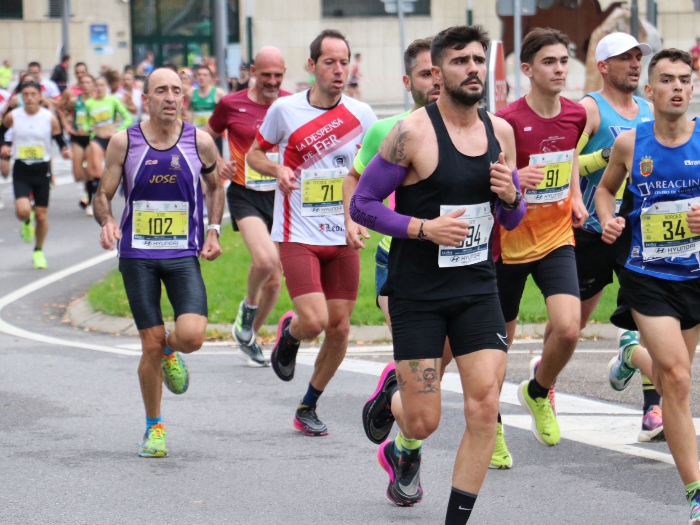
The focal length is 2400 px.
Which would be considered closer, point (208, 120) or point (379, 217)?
point (379, 217)

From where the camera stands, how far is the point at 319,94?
47.8 ft

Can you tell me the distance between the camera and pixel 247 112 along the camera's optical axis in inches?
711

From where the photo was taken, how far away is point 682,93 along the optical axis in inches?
432

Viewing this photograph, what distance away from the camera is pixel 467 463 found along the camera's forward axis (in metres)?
9.50

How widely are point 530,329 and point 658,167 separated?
383 inches

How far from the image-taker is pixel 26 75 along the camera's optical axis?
34771mm

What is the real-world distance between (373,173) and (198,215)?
4.05 meters

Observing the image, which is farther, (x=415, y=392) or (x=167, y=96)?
(x=167, y=96)

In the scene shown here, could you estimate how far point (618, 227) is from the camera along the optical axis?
11346mm

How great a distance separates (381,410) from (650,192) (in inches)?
69.8

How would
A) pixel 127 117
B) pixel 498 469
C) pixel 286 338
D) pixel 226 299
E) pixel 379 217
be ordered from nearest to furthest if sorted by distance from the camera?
pixel 379 217 < pixel 498 469 < pixel 286 338 < pixel 226 299 < pixel 127 117

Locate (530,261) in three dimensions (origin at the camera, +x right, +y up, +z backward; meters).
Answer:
(0.96, 0.00, -12.74)

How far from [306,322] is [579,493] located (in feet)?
9.96

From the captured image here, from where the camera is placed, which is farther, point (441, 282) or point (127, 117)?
point (127, 117)

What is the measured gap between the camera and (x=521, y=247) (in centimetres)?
1275

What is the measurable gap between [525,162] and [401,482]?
2.39 meters

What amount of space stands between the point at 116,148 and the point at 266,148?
1.71m

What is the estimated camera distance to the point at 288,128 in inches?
573

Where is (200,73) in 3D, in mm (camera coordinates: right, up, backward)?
(-2326, 2941, -37292)

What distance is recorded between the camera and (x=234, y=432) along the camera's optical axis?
47.3 feet

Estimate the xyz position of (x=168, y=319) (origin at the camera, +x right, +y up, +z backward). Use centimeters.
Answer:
(-166, -52, -2199)

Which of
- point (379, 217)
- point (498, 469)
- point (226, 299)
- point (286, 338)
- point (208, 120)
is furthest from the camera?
point (226, 299)
